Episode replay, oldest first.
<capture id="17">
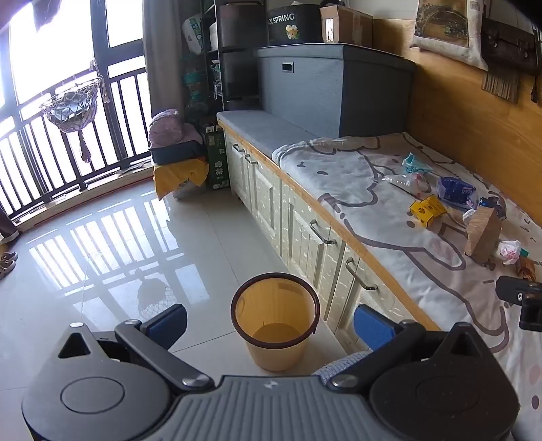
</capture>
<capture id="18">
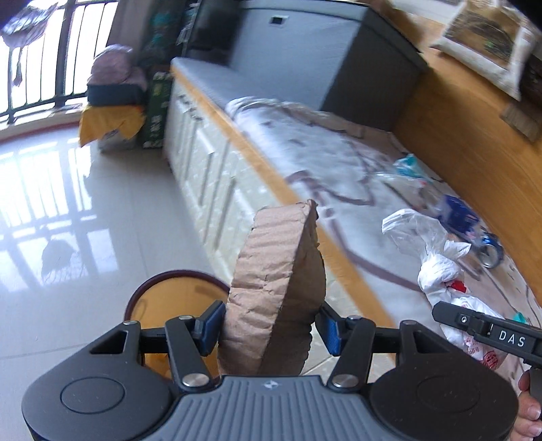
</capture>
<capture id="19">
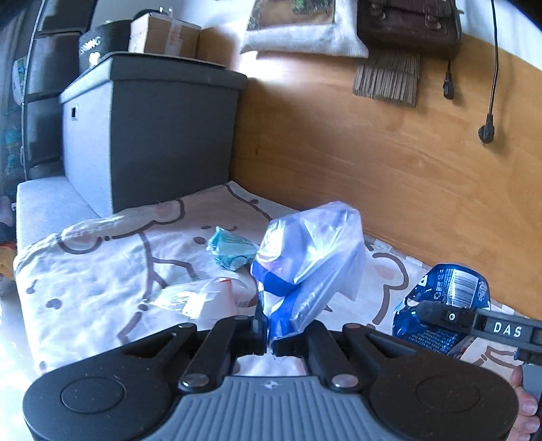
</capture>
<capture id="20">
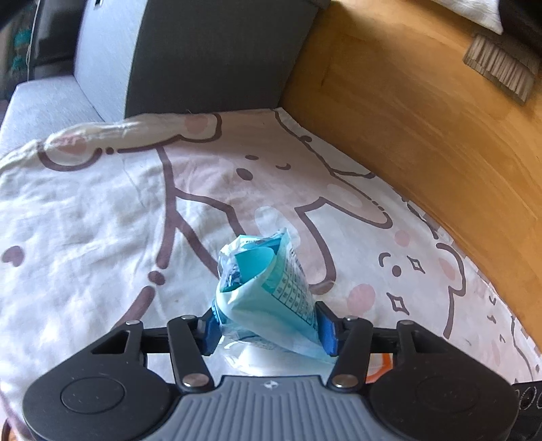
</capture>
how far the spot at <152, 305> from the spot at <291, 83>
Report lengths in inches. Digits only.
21.0
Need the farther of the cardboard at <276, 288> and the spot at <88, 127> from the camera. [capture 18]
spot at <88, 127>
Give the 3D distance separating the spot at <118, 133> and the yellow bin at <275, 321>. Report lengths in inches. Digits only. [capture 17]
72.2
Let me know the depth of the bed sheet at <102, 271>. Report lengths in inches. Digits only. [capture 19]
13.1
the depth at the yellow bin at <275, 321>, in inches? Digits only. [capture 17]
35.2
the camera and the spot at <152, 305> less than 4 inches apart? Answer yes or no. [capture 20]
No
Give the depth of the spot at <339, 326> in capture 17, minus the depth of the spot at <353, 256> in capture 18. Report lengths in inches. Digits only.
18.7
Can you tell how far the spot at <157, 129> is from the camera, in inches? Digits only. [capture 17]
48.9
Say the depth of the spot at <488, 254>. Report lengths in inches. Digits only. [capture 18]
15.1
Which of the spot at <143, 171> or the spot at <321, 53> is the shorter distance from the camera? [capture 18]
spot at <321, 53>
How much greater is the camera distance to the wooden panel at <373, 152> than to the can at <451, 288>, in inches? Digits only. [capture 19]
11.7
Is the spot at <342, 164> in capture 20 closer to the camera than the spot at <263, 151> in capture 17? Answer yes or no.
Yes
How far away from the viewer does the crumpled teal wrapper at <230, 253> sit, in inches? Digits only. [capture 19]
14.6
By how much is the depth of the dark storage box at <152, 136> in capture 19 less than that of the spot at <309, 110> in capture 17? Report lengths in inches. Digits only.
16.3
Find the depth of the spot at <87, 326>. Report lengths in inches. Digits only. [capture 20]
5.2
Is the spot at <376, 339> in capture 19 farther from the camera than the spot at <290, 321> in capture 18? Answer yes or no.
No
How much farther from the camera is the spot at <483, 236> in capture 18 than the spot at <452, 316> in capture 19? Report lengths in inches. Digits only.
10.0
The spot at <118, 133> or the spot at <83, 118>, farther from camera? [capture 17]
spot at <118, 133>
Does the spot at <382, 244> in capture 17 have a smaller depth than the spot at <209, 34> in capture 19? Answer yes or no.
Yes
